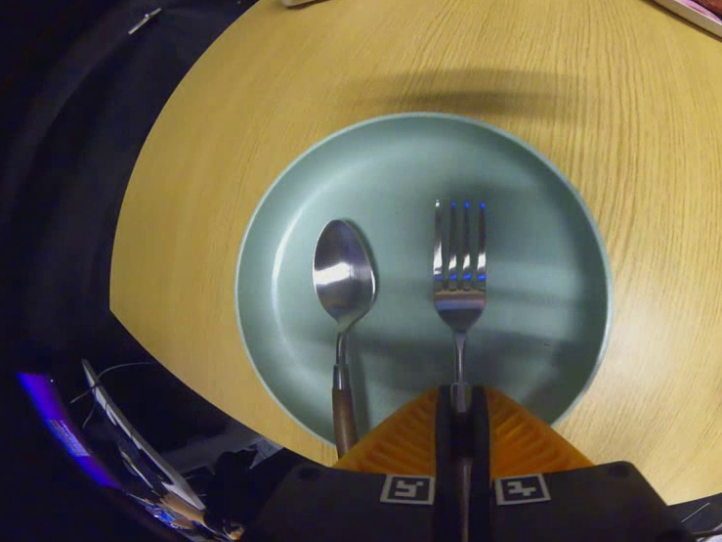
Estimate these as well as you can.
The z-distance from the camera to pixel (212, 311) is 9.7 inches.
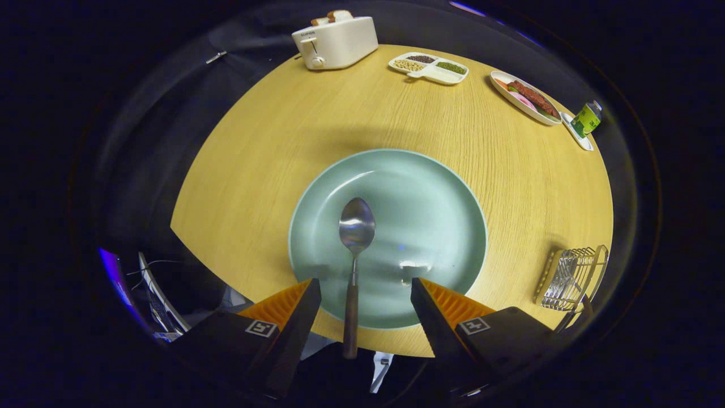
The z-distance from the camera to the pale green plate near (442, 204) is 7.6 inches.
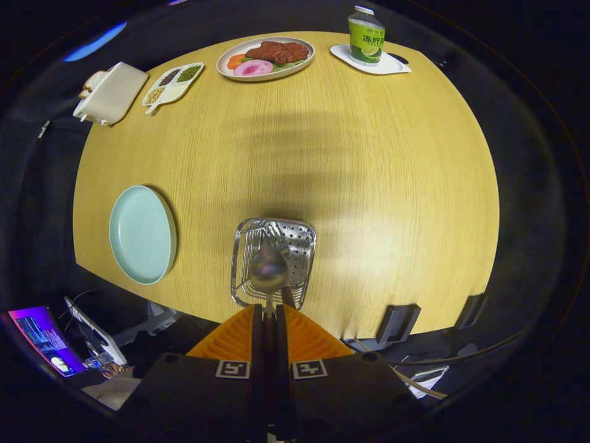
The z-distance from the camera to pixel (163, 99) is 11.7 inches.
